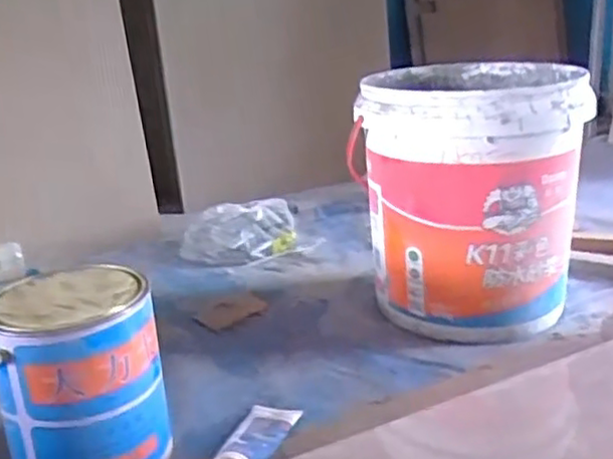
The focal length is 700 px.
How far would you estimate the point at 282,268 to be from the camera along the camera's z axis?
124.2cm

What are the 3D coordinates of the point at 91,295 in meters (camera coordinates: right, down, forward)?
(-0.218, 0.067, 0.708)

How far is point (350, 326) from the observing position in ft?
3.326

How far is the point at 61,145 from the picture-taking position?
1.363 metres

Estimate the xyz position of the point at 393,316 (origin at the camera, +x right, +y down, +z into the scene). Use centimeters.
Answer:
(12.6, 12.7, 101.5)

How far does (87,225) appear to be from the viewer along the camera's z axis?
1466mm

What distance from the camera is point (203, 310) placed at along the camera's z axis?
1.082m

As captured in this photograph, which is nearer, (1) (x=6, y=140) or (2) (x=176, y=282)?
(2) (x=176, y=282)

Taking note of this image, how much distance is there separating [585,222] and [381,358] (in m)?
0.618

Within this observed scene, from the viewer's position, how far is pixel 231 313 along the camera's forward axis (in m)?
1.074

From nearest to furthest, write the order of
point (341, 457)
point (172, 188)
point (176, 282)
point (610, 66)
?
point (341, 457), point (176, 282), point (172, 188), point (610, 66)

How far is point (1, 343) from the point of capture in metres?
0.630

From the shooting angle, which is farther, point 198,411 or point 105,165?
point 105,165

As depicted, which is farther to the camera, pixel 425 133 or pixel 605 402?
pixel 425 133

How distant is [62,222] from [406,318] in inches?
32.48

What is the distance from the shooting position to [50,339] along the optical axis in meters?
0.628

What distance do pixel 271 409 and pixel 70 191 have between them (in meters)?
0.794

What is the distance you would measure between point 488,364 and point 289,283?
396 mm

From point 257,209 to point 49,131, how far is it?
472 millimetres

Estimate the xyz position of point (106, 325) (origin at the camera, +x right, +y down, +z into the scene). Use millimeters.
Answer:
(-185, 89, 644)

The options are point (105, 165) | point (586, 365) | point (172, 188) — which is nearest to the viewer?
point (586, 365)

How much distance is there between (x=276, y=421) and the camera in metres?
0.789

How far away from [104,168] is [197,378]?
65.8 centimetres
